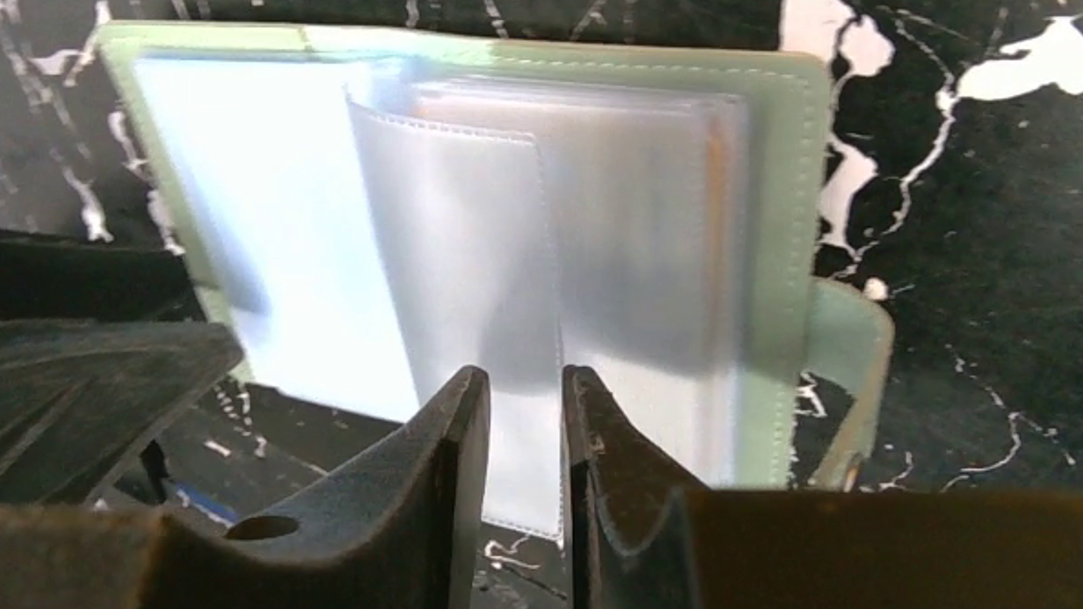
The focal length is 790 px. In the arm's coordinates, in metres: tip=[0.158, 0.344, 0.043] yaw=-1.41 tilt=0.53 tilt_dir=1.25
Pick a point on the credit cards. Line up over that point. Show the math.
Credit cards: pixel (726, 192)
Spot straight below the gripper: (574, 314)
Offset right in the image: about 0.028 m
Offset up in the image: about 0.034 m
Image right, in the arm's axes = (cos(yaw), sin(yaw)) = (cos(-1.41), sin(-1.41)) = (0.160, -0.987)
Image up, in the arm's axes = (-sin(yaw), cos(yaw)) = (0.987, 0.160)
Move = offset right * image right + offset up * image up = 0.028 * (0.160, -0.987) + 0.034 * (0.987, 0.160) = (0.038, -0.022) m
Target = tip + move = (0.158, 0.344) + (0.038, -0.022) = (0.196, 0.322) m
Distance to move = sqrt(0.038^2 + (-0.022)^2) = 0.044 m
Already lined up (within 0.02 m)? 0.044 >= 0.02, so no
